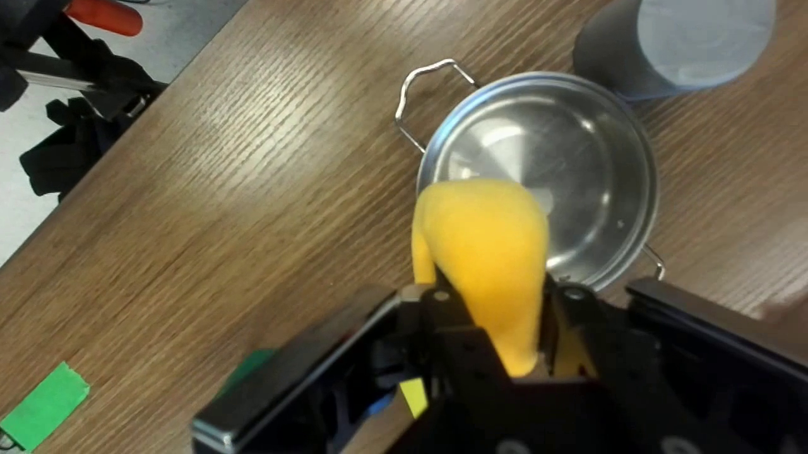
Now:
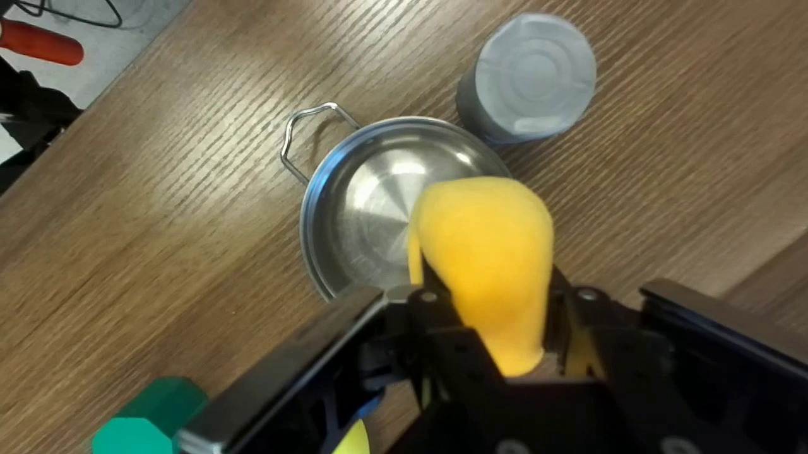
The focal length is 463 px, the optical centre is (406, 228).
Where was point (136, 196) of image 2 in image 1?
[232, 164]
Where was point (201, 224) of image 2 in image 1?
[299, 193]
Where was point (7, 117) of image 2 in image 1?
[88, 86]
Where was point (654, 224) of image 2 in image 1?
[783, 186]
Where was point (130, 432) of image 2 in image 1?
hidden
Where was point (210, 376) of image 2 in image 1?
hidden
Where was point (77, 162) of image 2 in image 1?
[171, 130]
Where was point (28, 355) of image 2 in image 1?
[123, 329]
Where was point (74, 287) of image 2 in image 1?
[168, 260]
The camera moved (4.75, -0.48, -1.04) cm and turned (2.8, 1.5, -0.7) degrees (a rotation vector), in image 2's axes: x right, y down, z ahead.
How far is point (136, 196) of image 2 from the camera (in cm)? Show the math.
In image 1: (232, 164)
Lens distortion: small
With the camera's turn undone = (232, 164) rotated by (-2.8, -1.5, 0.7) degrees = (220, 184)
Shift in x = 220 − 136 = 84 px
Pixels from centre = 220 − 406 = -186 px
Depth = (focal length × move right − pixels from centre × move ahead) ÷ shift = (463 × 4.75 − (-186) × (-1.04)) ÷ 84 = (2199.25 − 193.44) ÷ 84 = 2005.81 ÷ 84 = 23.9 cm
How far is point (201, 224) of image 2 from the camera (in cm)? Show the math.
In image 1: (299, 193)
Lens distortion: small
With the camera's turn undone = (299, 193) rotated by (-2.8, -1.5, 0.7) degrees = (287, 214)
Shift in x = 287 − 201 = 86 px
Pixels from centre = 287 − 406 = -119 px
Depth = (focal length × move right − pixels from centre × move ahead) ÷ shift = (463 × 4.75 − (-119) × (-1.04)) ÷ 86 = (2199.25 − 123.76) ÷ 86 = 2075.49 ÷ 86 = 24.1 cm
